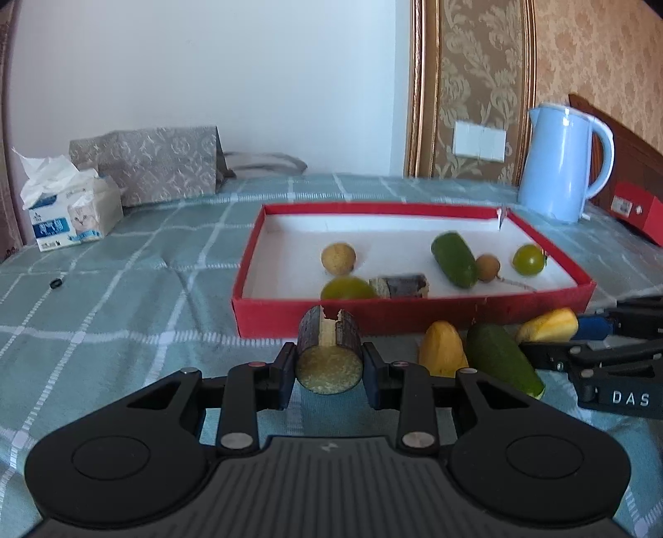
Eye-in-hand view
further back: the spot at (x=561, y=212) or the spot at (x=203, y=216)	the spot at (x=561, y=212)
the spot at (x=313, y=176) range from camera	607 millimetres
camera-to-spot at (x=165, y=137) distance	416 millimetres
distance camera to the spot at (x=305, y=399)	162 millimetres
depth at the spot at (x=149, y=168)	428 millimetres
